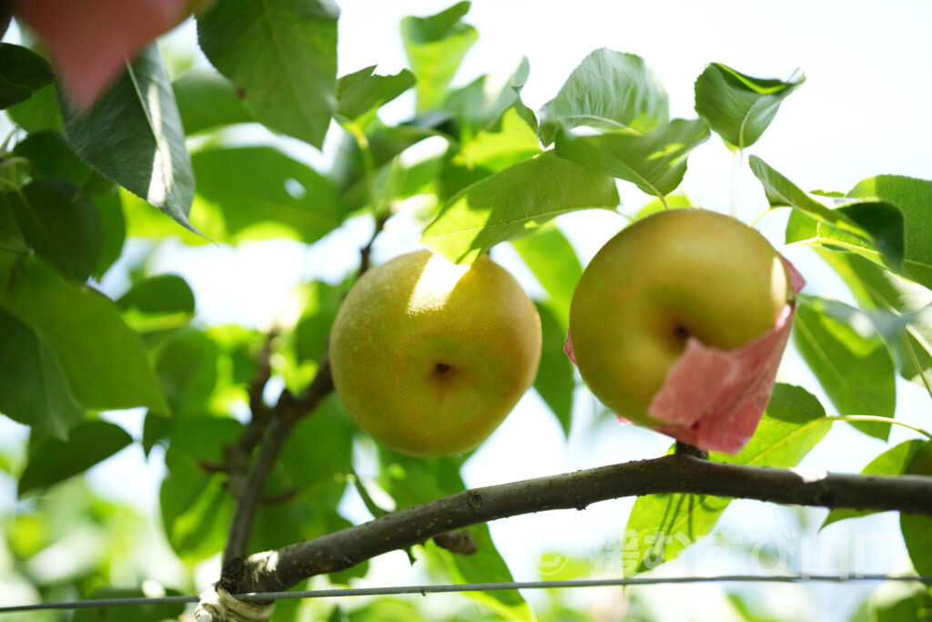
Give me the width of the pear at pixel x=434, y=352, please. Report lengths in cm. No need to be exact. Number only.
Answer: 9
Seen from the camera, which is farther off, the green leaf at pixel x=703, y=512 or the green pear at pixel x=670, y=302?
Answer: green leaf
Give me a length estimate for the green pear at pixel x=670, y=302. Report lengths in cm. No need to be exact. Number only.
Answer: 8
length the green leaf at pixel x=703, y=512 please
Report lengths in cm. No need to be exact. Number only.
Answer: 11
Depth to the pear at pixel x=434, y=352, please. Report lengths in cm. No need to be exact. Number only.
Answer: 45
